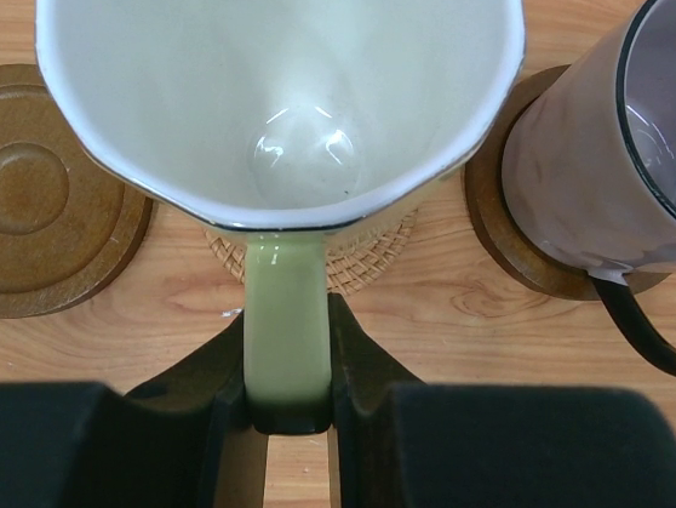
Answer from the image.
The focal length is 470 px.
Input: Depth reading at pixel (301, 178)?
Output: Around 161 mm
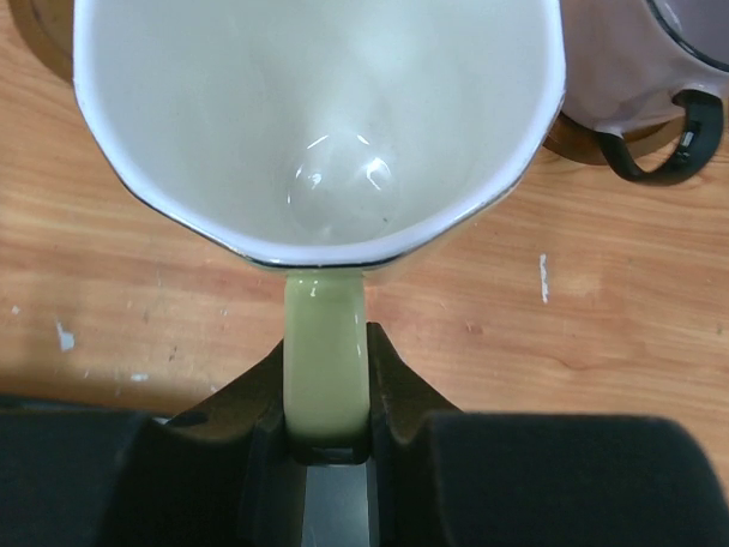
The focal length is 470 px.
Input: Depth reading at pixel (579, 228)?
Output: Around 256 mm
